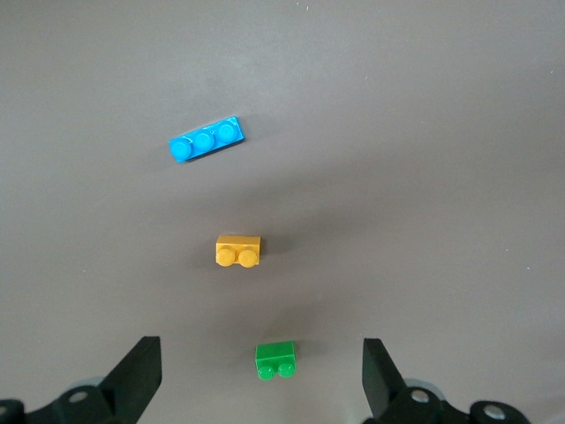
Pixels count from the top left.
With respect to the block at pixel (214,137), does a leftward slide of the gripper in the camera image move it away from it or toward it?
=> toward it
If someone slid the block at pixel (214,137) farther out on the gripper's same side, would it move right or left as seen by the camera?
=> left
